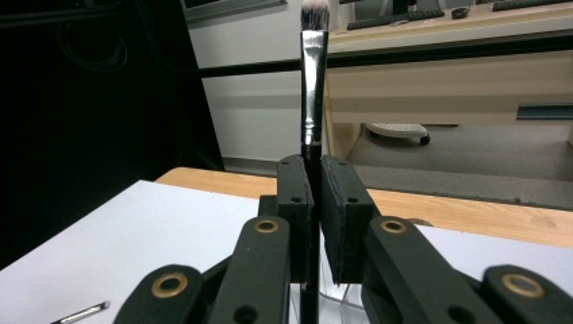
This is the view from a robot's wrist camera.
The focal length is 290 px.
- less depth (the surface at x=207, y=215 vs the surface at x=165, y=168): The surface at x=207, y=215
- distance from camera to the surface at x=396, y=111: 1.38 m
- depth of the surface at x=354, y=124: 1.94 m
- estimated depth of the surface at x=169, y=38: 1.41 m
- camera range to the surface at x=479, y=119: 1.24 m
